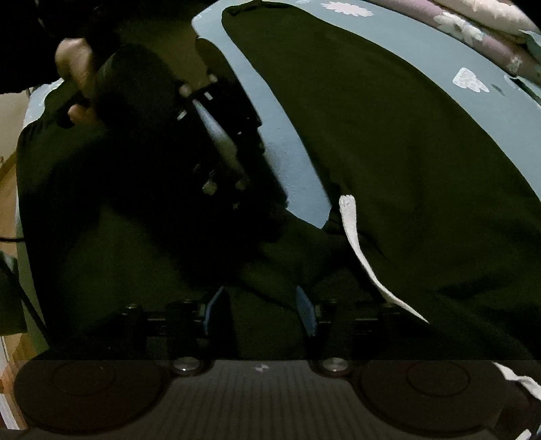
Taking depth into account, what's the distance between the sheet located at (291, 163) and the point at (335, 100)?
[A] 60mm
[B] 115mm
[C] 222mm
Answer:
[B]
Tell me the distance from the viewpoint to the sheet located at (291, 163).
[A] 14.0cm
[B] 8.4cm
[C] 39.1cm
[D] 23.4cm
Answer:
[D]
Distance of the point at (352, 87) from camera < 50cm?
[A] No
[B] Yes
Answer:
[B]
